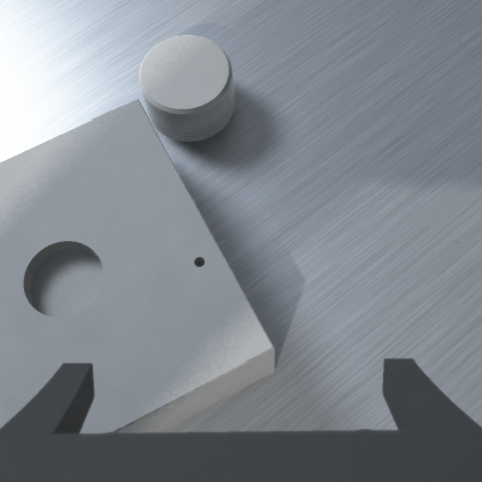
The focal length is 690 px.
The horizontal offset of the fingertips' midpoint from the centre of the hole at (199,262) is 6.4 cm.
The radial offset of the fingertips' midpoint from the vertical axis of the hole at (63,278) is 8.9 cm.
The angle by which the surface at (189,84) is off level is 0 degrees.
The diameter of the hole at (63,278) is 3.1 cm.
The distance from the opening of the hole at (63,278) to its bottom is 0.8 cm.
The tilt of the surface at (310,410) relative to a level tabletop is 0 degrees.
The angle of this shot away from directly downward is 22 degrees.
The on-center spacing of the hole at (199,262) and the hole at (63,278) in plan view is 5.1 cm.
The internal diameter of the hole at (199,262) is 0.4 cm.
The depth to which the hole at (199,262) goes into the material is 0.5 cm.
